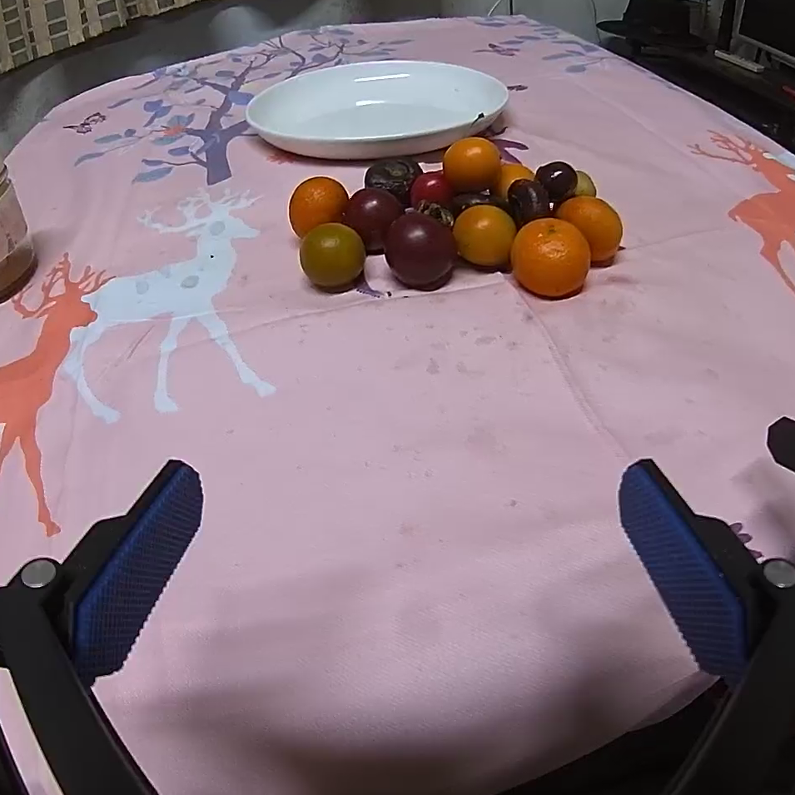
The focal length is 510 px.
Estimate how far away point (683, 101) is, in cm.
51.2
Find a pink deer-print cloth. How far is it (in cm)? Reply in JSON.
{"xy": [409, 612], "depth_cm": 15.9}
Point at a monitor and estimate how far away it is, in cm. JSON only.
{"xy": [788, 11], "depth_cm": 99.9}
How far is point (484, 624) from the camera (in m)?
0.152
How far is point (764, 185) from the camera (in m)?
0.375
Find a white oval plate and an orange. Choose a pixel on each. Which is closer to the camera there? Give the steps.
White oval plate: pixel (367, 108), depth ≈ 51.5 cm
Orange: pixel (552, 259), depth ≈ 27.0 cm
Comparison: 27.0 < 51.5
Answer: orange
